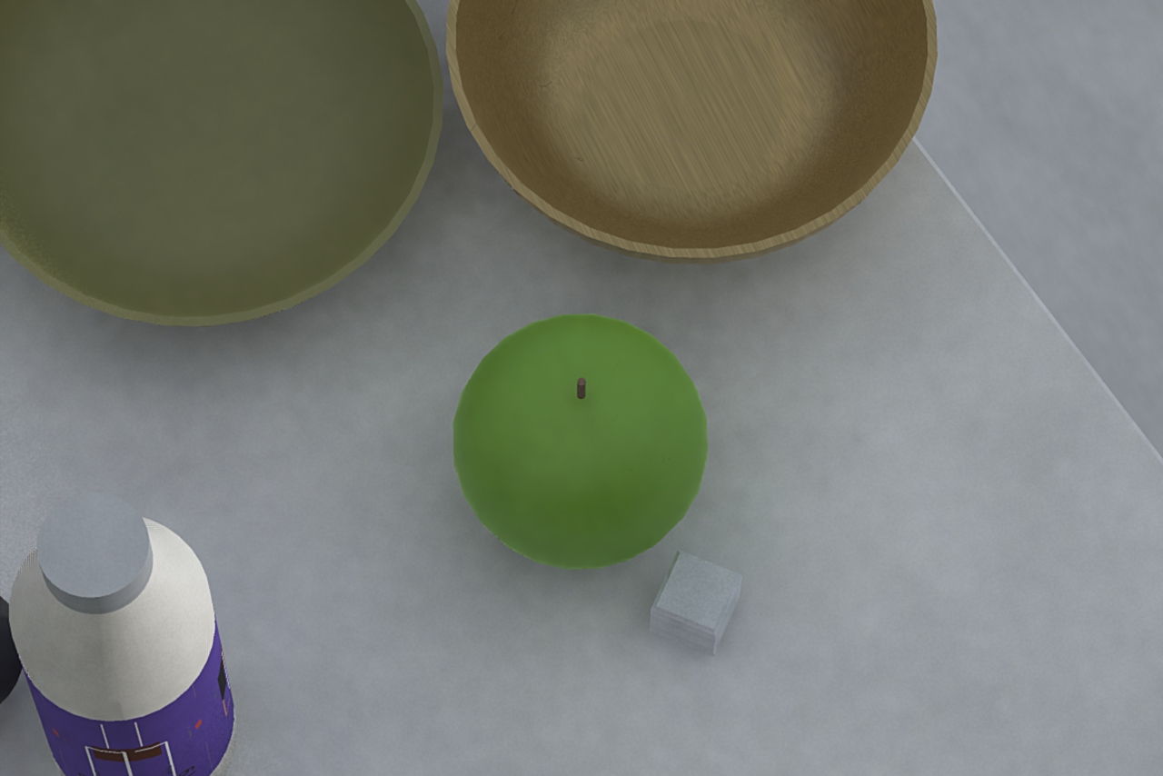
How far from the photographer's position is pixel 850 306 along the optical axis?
131.9 cm

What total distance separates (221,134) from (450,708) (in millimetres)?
205

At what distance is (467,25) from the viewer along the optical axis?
4.304ft

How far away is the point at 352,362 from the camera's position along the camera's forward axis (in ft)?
4.299

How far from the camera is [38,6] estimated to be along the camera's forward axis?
133.3 centimetres

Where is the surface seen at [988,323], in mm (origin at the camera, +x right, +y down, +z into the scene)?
(128, -20, 1317)

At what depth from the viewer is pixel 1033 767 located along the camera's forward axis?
1260mm

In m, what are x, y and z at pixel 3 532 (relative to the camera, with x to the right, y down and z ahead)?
(-0.177, 0.044, 1.287)

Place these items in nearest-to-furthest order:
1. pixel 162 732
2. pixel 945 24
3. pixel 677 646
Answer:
1. pixel 162 732
2. pixel 677 646
3. pixel 945 24

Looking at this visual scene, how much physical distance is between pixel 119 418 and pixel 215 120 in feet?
0.345

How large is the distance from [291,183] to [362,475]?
0.333ft

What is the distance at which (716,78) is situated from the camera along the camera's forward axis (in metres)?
1.346

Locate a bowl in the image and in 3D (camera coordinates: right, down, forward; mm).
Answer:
(210, 147), at (-118, -76, 1335)

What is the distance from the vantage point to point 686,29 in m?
1.353

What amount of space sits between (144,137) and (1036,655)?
0.326 m

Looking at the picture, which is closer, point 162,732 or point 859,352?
point 162,732

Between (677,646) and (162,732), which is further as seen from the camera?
(677,646)

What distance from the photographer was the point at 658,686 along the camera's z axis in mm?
1269
